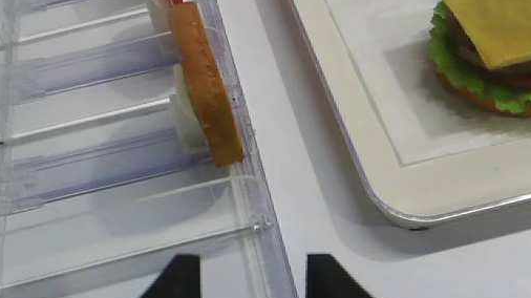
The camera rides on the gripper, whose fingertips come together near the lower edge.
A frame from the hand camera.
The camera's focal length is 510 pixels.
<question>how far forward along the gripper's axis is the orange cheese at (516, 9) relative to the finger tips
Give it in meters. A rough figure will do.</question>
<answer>0.23 m.</answer>
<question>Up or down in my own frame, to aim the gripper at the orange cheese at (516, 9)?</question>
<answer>Up.</answer>
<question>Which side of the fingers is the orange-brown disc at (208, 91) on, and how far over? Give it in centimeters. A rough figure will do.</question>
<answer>2 cm to the left.</answer>
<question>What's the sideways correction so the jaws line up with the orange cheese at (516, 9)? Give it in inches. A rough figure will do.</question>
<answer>7 in to the right.</answer>
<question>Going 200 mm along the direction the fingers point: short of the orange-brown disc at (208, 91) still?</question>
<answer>No.</answer>
